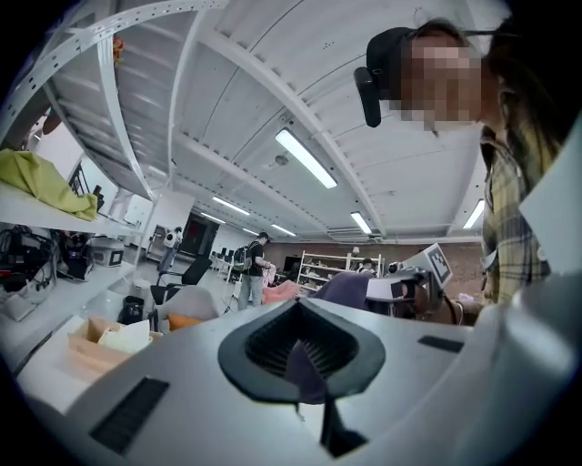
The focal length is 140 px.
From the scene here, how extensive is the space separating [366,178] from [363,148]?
683 millimetres

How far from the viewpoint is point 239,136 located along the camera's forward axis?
6.341ft

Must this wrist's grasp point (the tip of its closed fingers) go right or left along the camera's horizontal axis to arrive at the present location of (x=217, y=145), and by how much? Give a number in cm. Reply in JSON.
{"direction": "left", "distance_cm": 144.8}

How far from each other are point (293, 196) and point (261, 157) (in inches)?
53.79

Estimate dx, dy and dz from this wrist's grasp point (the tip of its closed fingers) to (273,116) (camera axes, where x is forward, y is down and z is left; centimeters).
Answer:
(142.9, -163.9, 27.8)

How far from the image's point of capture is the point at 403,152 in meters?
1.488

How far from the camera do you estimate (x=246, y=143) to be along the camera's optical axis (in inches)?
81.79

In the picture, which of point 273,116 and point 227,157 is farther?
point 227,157

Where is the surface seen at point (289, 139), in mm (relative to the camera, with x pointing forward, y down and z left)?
(1478, -1132, 42)

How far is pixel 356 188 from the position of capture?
2.290m

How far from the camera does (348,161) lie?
6.536 feet

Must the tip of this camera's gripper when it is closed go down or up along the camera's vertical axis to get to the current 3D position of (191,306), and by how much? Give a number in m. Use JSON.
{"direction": "down", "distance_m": 0.498}

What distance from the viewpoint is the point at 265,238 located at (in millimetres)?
2726

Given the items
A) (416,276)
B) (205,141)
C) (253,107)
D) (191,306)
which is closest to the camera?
(416,276)

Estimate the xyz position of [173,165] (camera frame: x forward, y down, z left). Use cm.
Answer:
(136.1, -89.6, 157.4)

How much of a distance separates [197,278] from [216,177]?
2936 mm

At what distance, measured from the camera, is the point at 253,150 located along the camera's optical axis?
87.49 inches

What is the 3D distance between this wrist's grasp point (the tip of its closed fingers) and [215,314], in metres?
1.112

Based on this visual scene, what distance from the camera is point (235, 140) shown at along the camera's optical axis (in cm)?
203.8

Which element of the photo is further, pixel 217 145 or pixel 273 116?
pixel 217 145

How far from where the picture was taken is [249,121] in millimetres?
1650

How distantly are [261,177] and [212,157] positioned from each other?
1.126 metres

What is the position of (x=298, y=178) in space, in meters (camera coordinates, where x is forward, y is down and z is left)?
(2.775, -1.144, -0.117)

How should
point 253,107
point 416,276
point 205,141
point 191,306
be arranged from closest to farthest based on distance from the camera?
point 416,276 < point 191,306 < point 253,107 < point 205,141

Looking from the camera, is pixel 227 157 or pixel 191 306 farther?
pixel 227 157

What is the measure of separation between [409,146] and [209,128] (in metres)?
3.106

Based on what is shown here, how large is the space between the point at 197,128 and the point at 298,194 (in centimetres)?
254.6
